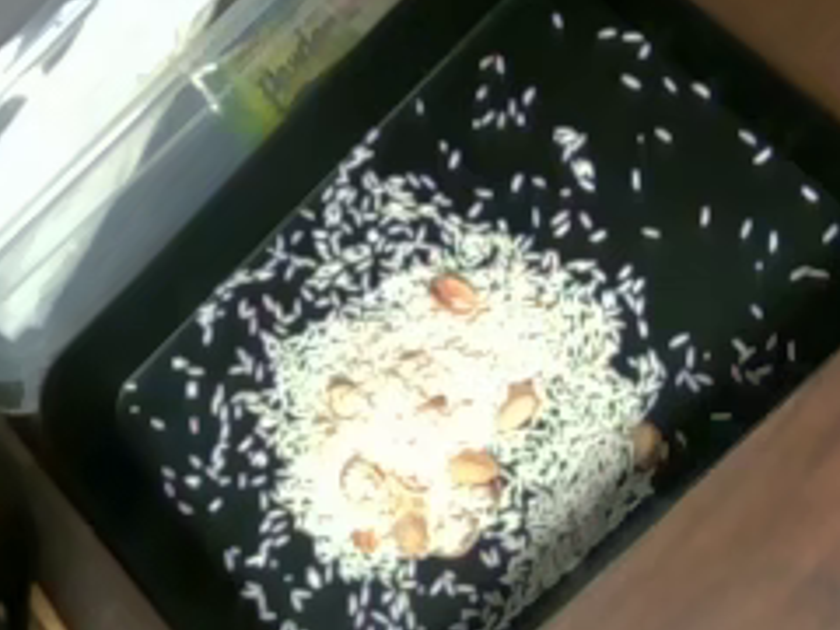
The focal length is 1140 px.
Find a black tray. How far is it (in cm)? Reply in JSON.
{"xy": [757, 166], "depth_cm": 38.7}
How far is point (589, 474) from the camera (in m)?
0.385
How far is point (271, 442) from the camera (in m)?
0.429
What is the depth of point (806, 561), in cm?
35.9
